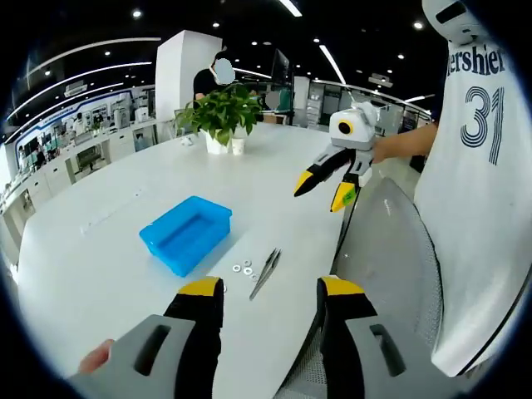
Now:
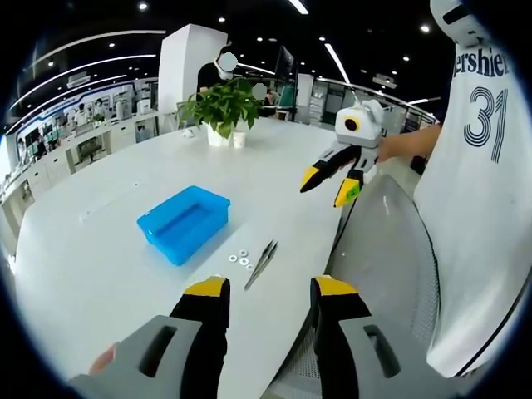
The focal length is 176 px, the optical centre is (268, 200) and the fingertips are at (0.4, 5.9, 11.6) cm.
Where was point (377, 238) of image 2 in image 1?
[380, 242]
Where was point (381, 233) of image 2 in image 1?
[384, 236]
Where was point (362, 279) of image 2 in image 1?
[367, 284]
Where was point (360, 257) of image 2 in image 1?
[363, 260]
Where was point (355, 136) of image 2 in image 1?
[349, 139]
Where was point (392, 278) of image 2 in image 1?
[396, 280]
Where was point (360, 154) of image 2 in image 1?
[354, 157]
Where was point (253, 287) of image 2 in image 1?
[257, 296]
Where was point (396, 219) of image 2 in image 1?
[397, 221]
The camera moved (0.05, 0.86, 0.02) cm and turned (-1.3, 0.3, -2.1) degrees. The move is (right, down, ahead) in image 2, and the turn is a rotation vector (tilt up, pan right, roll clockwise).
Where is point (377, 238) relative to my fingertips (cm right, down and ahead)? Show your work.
Same point in image 1: (380, 242)
Lens distortion: too large to triangulate
Depth by eye ≈ 26.9 cm
Right of the camera ≈ 19.9 cm
Down from the camera ≈ 6.9 cm
Offset = (right, down, depth) - fingertips = (19.9, 6.9, 26.9) - (0.4, 5.9, 11.6) = (19.5, 1.0, 15.3) cm
If I closed now, would that point be between the fingertips? no
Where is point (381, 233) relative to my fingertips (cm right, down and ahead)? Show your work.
Same point in image 1: (384, 236)
Lens distortion: too large to triangulate
Depth by eye ≈ 26.7 cm
Right of the camera ≈ 20.6 cm
Down from the camera ≈ 5.9 cm
Offset = (right, down, depth) - fingertips = (20.6, 5.9, 26.7) - (0.4, 5.9, 11.6) = (20.2, 0.0, 15.1) cm
If I closed now, would that point be between the fingertips? no
